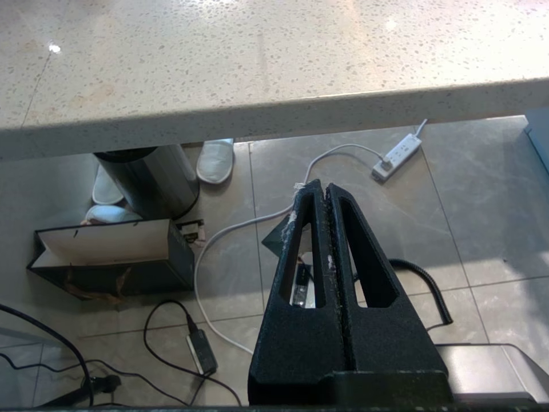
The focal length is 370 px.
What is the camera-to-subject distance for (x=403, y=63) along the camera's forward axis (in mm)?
312

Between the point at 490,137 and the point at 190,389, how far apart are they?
129.9 cm

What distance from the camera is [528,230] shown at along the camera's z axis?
1.16 m

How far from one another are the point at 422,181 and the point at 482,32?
0.98 metres

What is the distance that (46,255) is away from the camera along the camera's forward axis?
0.88 meters

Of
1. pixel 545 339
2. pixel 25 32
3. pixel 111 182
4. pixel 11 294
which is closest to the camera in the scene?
pixel 25 32

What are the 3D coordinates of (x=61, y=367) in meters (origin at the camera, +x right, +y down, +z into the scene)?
(-0.582, 0.443, 1.037)

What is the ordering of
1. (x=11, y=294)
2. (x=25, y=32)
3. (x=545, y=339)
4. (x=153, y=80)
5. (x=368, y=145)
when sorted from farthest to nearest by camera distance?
(x=368, y=145) > (x=545, y=339) > (x=11, y=294) > (x=25, y=32) > (x=153, y=80)

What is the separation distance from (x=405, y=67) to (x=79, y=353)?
1013 millimetres

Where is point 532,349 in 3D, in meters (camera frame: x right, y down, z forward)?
(0.706, 0.394, 0.981)

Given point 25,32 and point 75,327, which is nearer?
point 25,32

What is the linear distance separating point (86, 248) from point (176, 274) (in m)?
0.22

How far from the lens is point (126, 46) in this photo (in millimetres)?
327

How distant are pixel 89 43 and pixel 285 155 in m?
1.03

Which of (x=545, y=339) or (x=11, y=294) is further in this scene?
(x=545, y=339)

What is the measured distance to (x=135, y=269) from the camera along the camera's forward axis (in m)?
0.90

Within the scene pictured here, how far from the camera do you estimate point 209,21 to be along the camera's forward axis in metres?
0.34

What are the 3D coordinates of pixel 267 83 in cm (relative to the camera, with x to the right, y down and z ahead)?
(-0.5, -9.9, 30.3)

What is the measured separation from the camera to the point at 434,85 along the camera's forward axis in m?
0.30

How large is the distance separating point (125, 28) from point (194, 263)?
0.87 meters

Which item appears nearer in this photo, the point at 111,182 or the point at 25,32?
the point at 25,32

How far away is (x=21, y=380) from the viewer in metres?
1.01

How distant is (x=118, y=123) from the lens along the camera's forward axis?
0.964 feet
